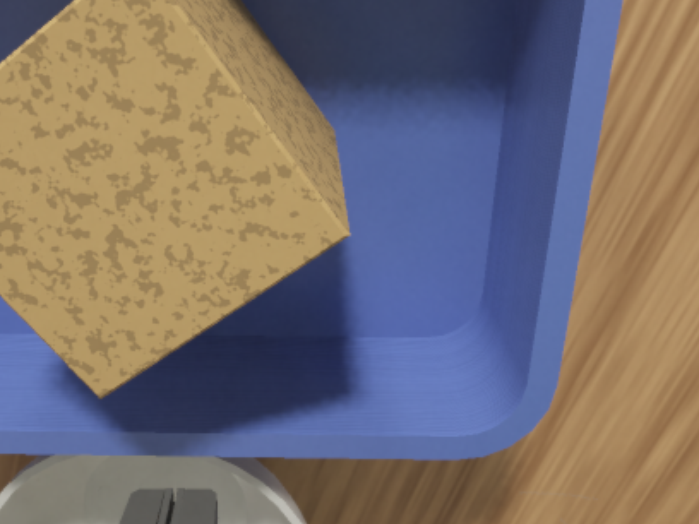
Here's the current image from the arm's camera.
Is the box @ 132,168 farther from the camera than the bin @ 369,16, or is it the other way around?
The bin
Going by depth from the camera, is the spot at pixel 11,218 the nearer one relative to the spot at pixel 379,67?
Yes
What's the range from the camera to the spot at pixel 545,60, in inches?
7.7 in
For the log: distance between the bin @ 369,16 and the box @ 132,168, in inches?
4.1 in
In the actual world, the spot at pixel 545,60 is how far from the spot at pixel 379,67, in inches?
2.0 in
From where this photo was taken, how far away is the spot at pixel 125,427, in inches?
8.3 in
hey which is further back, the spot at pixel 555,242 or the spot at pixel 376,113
The spot at pixel 376,113
